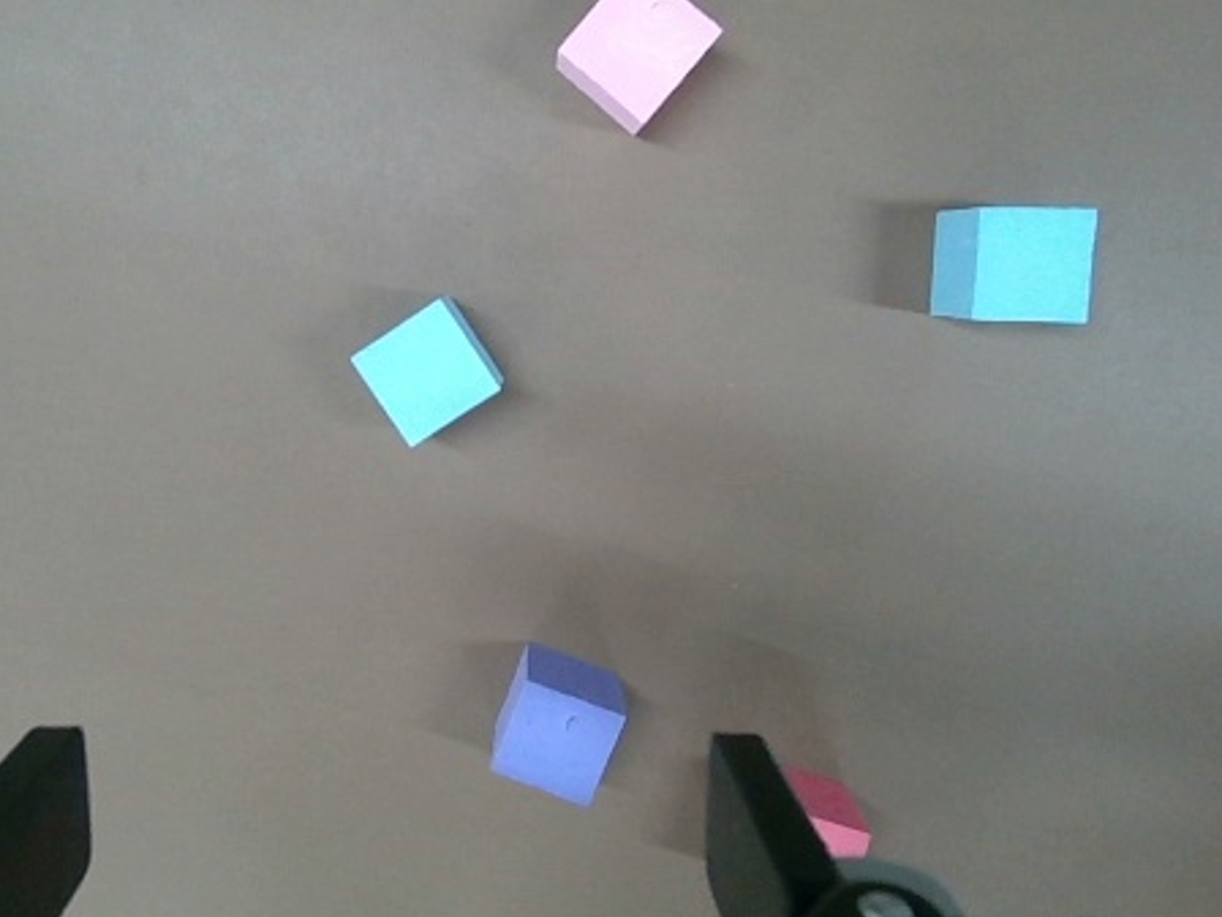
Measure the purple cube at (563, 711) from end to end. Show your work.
True size ≈ 7.8 cm
Edges: (536, 785), (583, 661)
Apparent size = √((583 − 536)² + (785 − 661)²) = 133 px
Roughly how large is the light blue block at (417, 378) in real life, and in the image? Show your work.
True size ≈ 6.4 cm
Edges: (380, 404), (477, 339)
Apparent size = √((477 − 380)² + (404 − 339)²) = 117 px
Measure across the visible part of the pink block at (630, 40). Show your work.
True size ≈ 6.0 cm
Edges: (591, 8), (678, 81)
Apparent size = √((678 − 591)² + (81 − 8)²) = 114 px
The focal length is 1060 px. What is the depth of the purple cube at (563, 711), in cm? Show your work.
Distance = focal length × true size / apparent size = 1060 × 7.8 / 133 = 62.2 cm
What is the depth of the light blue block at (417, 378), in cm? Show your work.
Distance = focal length × true size / apparent size = 1060 × 6.4 / 117 = 58.0 cm
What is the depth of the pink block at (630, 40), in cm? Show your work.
Distance = focal length × true size / apparent size = 1060 × 6.0 / 114 = 55.8 cm
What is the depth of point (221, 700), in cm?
67.4
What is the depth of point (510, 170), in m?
0.620
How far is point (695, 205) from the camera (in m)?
0.615
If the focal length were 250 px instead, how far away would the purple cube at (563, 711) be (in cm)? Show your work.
Distance = focal length × true size / apparent size = 250 × 7.8 / 133 = 14.7 cm
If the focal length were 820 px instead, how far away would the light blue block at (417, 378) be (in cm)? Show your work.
Distance = focal length × true size / apparent size = 820 × 6.4 / 117 = 44.9 cm
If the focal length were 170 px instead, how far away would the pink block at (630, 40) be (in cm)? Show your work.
Distance = focal length × true size / apparent size = 170 × 6.0 / 114 = 8.9 cm
